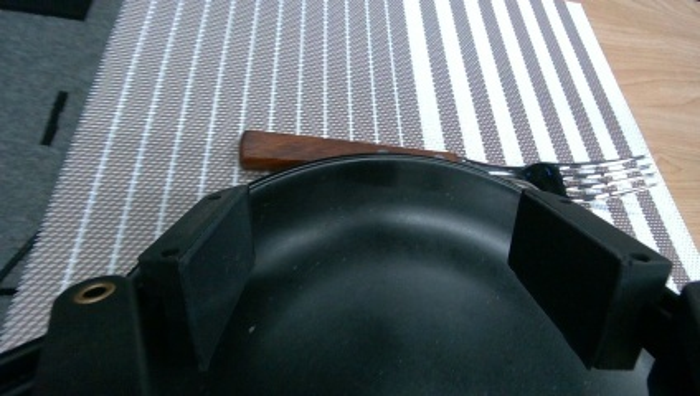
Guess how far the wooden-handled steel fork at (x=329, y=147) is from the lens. ~0.157 m
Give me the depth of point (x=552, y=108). ~0.217 m
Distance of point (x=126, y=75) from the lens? ~0.164 m
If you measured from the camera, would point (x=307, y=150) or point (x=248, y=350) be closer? point (x=248, y=350)
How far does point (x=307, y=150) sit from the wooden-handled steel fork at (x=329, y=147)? ~0.010 m
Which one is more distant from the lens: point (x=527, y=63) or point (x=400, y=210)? point (x=527, y=63)
